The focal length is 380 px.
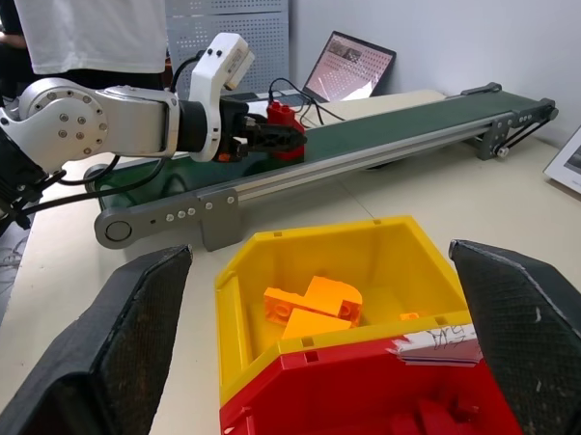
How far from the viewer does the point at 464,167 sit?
0.590 metres

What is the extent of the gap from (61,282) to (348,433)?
0.305 m

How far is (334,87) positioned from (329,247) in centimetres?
112.5

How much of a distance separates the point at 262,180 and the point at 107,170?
0.519 ft

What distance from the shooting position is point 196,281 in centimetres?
37.9

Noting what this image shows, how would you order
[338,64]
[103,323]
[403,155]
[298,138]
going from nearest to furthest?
[103,323] < [298,138] < [403,155] < [338,64]

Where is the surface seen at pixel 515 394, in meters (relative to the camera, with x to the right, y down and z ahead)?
(0.044, 0.035, 0.075)

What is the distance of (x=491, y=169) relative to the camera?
58.8cm

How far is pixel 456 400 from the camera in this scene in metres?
0.238

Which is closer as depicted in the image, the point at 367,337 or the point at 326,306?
the point at 367,337

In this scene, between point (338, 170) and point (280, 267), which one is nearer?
point (280, 267)

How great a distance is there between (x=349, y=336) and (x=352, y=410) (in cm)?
5.7

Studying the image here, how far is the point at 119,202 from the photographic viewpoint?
358 mm

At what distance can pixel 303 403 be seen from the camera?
0.224 m

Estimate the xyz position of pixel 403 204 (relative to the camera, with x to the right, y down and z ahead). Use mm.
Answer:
(147, -16, 495)

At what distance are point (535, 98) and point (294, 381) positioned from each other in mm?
732

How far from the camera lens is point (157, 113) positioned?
1.067 feet

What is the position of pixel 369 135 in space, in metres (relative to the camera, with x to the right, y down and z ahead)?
(0.104, -0.109, 0.507)

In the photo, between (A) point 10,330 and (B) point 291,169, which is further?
(B) point 291,169

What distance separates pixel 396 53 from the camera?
106.6 centimetres

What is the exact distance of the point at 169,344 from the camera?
8.3 cm

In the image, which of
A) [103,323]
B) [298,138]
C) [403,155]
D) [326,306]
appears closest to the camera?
[103,323]

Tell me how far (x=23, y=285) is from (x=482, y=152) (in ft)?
2.093
